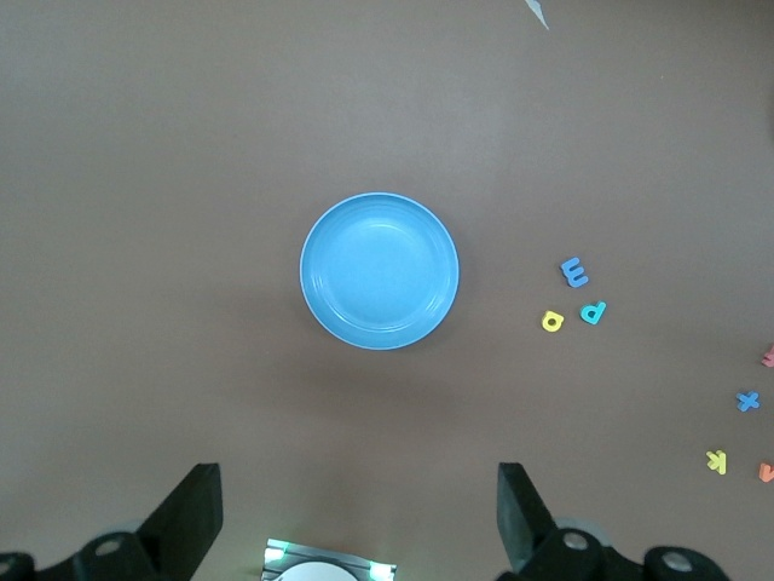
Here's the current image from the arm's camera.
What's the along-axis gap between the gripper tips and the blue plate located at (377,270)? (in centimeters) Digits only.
44.3
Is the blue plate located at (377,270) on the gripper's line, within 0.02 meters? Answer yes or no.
No.
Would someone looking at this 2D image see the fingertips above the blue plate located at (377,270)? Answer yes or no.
No.
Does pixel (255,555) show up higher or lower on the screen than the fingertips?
Lower.
